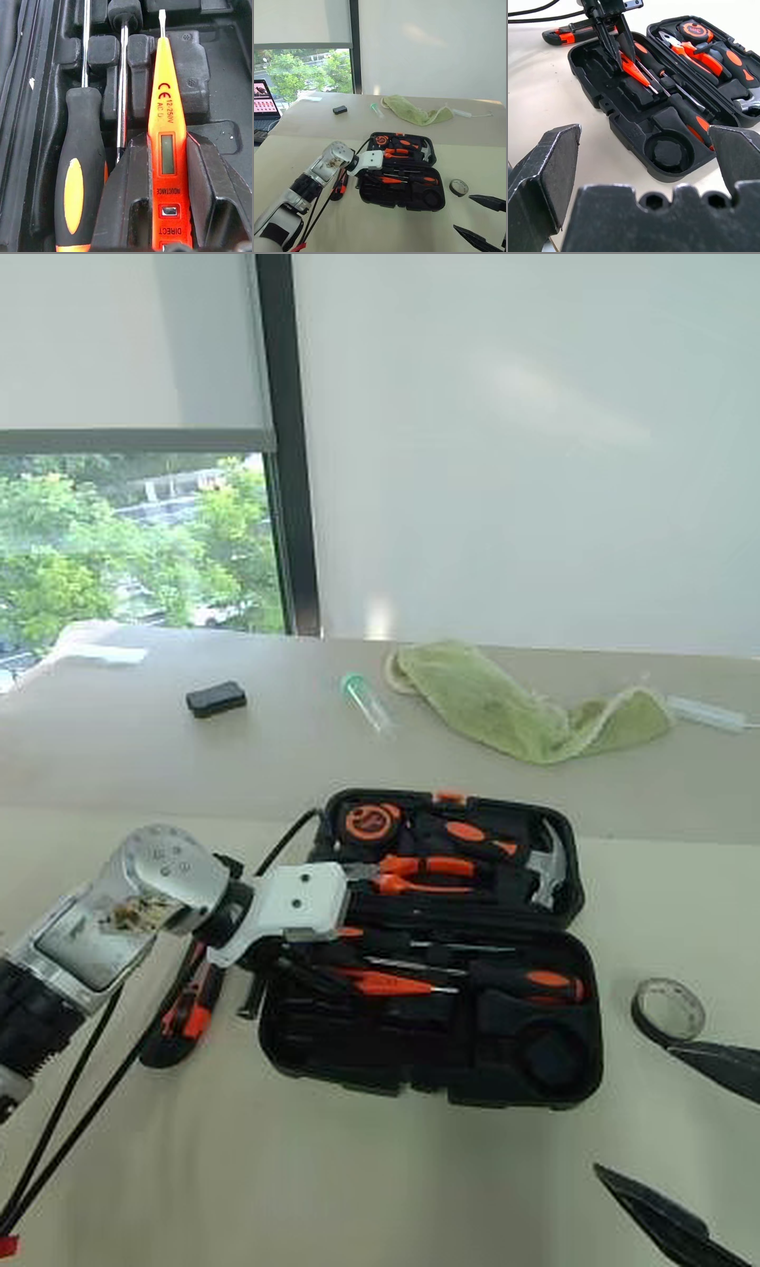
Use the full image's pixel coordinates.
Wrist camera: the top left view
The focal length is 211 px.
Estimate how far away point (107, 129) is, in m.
0.106
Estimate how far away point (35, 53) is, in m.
0.107
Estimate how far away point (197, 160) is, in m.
0.072
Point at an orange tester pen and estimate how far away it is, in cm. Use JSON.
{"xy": [164, 114], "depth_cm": 9.0}
